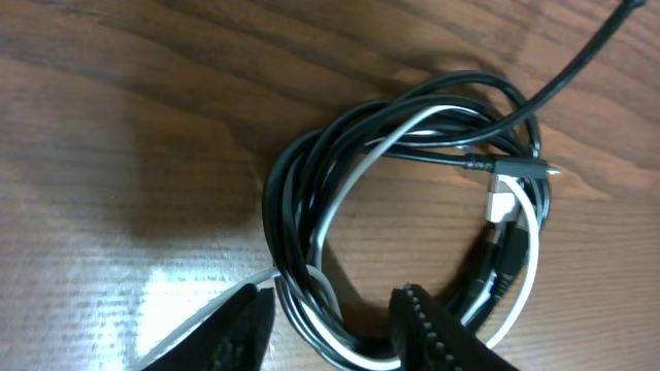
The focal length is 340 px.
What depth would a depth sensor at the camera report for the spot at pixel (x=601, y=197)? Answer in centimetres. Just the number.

18.8

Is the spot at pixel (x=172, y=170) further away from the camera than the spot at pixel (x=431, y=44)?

No

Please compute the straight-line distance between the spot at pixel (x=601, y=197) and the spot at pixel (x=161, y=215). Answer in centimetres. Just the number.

22.3

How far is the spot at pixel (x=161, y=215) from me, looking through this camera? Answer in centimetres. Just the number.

10.6

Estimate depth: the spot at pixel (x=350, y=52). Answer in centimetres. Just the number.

11.6

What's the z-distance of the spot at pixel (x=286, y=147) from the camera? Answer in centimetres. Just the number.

11.2

